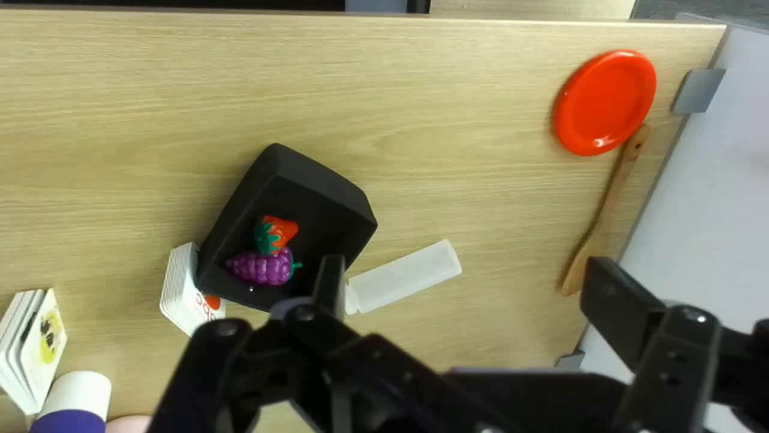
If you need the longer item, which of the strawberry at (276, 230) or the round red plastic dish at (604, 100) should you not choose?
the strawberry
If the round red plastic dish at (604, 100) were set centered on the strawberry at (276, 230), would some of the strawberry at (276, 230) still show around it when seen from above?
no
